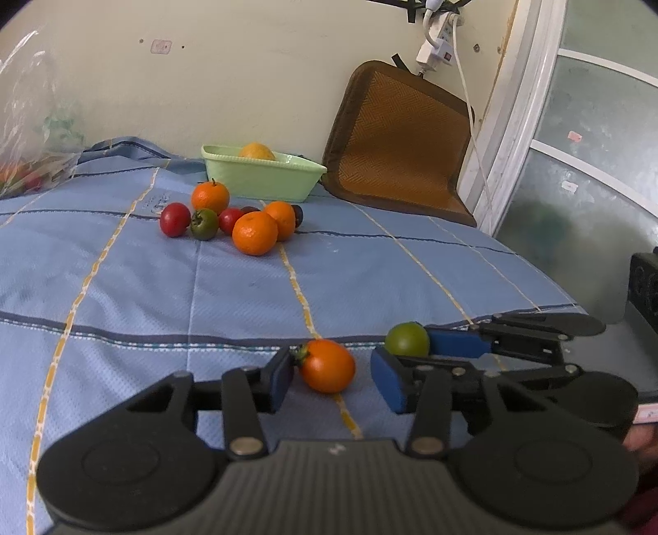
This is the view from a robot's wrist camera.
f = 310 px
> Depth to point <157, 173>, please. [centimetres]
I'd estimate 34.9 cm.
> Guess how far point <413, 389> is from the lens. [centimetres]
10.1 cm.
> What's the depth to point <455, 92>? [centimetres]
It's roughly 57.7 cm from the lens.
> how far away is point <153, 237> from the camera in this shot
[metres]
It's about 0.228 m away.
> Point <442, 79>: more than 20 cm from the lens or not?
Yes.
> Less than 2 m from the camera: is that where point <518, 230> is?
Yes.
